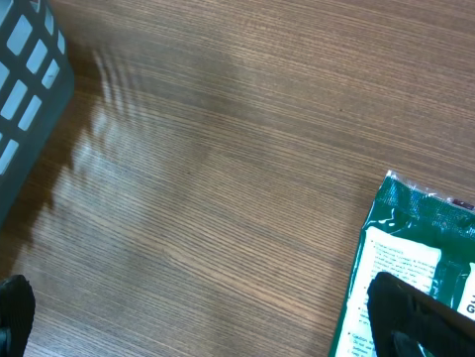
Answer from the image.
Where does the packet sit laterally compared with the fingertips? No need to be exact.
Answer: 171mm right
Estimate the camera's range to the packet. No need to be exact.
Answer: ~235mm
